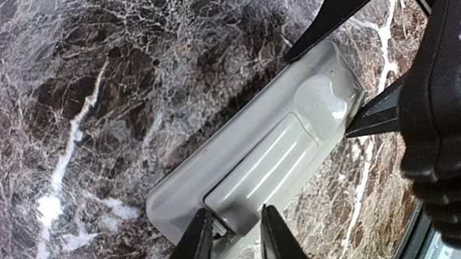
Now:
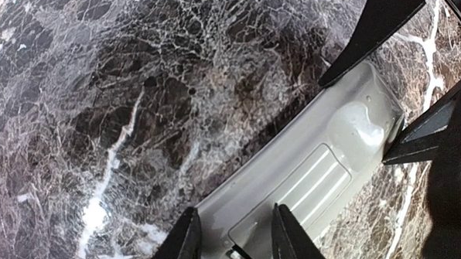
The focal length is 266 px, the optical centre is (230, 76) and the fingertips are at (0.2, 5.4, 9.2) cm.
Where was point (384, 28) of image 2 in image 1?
[349, 7]
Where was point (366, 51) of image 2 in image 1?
[331, 27]
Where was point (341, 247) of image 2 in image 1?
[304, 220]
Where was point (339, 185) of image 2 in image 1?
[306, 153]
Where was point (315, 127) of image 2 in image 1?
[283, 98]
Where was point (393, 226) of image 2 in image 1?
[352, 201]
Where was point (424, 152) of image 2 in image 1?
[385, 124]
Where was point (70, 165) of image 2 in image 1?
[32, 139]
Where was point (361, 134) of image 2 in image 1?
[326, 105]
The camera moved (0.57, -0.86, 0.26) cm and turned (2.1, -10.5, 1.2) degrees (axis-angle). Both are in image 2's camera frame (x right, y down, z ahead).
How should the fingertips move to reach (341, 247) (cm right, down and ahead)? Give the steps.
Match in image 1: (304, 220)
Lens distortion: too large to triangulate
Estimated depth ≈ 11.6 cm
Right of the camera ≈ 6.1 cm
Down from the camera ≈ 9.4 cm
Offset = (right, down, depth) - fingertips = (6.1, 9.4, 11.6) - (0.2, 5.4, 9.2) = (5.9, 4.0, 2.4) cm
Would closing now pinch that exact spot? no
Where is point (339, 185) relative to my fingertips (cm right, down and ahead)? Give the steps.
Match in image 1: (306, 153)
Lens distortion: too large to triangulate
Estimated depth ≈ 10.5 cm
Right of the camera ≈ 4.8 cm
Down from the camera ≈ 4.8 cm
Offset = (right, down, depth) - fingertips = (4.8, 4.8, 10.5) - (0.2, 5.4, 9.2) = (4.6, -0.6, 1.3) cm
Would closing now pinch that exact spot? maybe
